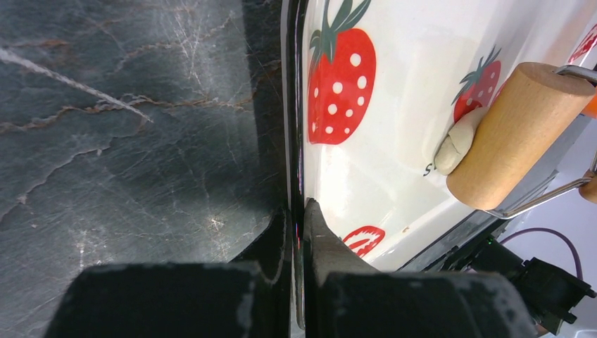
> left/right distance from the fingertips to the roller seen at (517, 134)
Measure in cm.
13 cm to the right.
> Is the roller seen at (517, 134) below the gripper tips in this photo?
No.
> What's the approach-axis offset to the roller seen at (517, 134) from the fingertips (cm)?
Roughly 5 cm.
